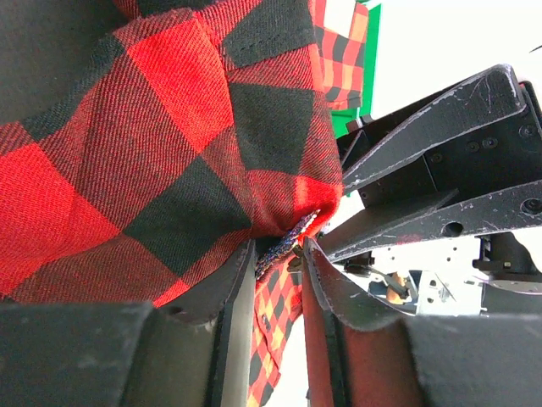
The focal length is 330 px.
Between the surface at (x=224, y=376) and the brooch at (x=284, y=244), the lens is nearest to the surface at (x=224, y=376).
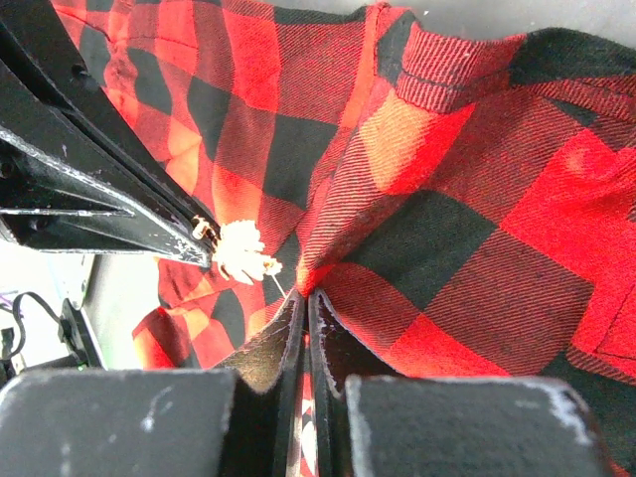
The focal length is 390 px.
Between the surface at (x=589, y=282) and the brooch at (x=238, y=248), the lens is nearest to the surface at (x=589, y=282).
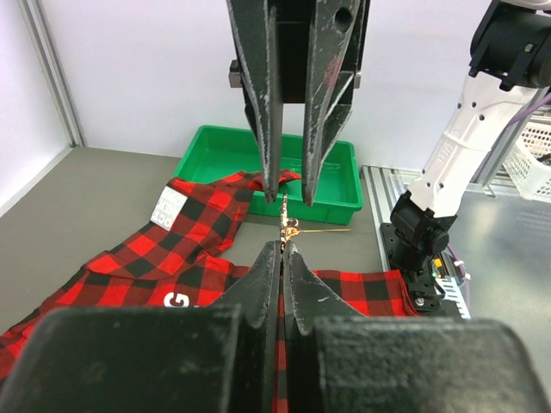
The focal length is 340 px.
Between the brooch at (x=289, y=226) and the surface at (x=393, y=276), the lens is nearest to the brooch at (x=289, y=226).
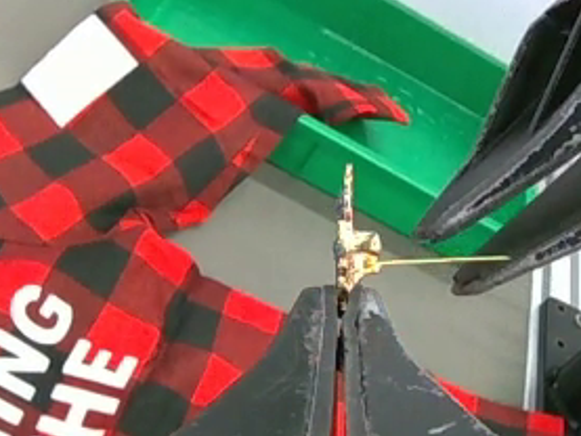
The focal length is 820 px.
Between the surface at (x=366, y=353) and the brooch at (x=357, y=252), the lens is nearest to the surface at (x=366, y=353).
